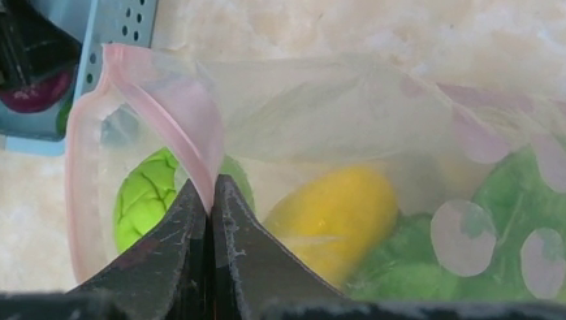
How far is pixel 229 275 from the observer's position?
0.280ft

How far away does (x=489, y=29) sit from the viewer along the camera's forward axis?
362 millimetres

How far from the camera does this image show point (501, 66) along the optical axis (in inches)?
14.09

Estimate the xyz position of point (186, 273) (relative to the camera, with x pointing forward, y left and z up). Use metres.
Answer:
(0.085, 0.015, -0.017)

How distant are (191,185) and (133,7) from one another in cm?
32.9

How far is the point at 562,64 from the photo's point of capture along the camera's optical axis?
346 mm

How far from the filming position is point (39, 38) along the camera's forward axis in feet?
1.292

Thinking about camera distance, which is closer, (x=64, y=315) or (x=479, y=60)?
(x=64, y=315)

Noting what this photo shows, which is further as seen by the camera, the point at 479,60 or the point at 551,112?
the point at 479,60

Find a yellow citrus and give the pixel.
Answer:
(331, 210)

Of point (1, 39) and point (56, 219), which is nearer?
point (1, 39)

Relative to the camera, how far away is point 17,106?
446 millimetres

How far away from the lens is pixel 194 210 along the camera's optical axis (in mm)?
117

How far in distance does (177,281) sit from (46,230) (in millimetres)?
449

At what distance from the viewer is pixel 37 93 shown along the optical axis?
17.59 inches

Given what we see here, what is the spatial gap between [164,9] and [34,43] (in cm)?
11.4

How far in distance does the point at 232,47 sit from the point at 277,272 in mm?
359

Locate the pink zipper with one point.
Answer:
[181,126]

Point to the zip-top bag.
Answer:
(519, 181)

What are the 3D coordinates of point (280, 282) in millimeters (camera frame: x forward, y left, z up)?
(84, 1, -18)
